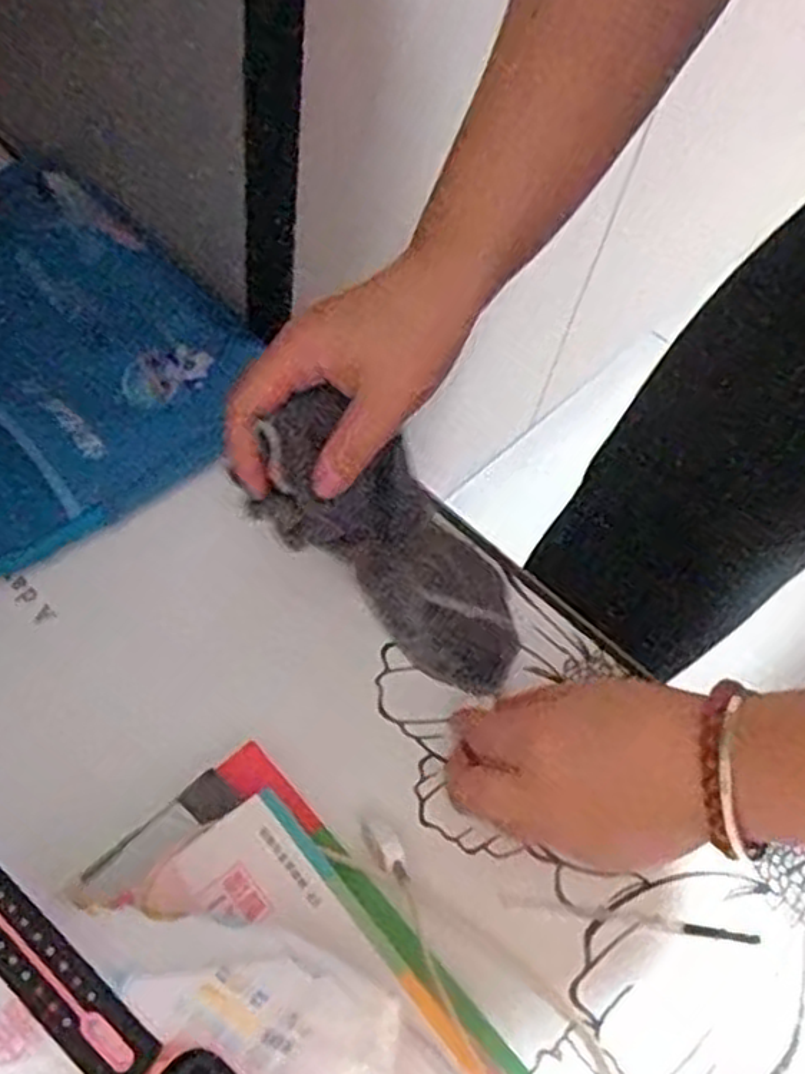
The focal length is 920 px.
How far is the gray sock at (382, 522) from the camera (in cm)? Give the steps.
Endpoints: (259, 420), (517, 657)
True span ≈ 16.8 cm
Apparent span = √((517 − 259)² + (657 − 420)²) = 350 px
Depth = focal length × true span / apparent span = 920 × 16.8 / 350 = 44.2 cm
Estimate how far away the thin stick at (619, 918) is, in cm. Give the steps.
Endpoints: (503, 900), (762, 940)
True span ≈ 11.6 cm
Apparent span = √((762 − 503)² + (940 − 900)²) = 262 px
Depth = focal length × true span / apparent span = 920 × 11.6 / 262 = 40.7 cm
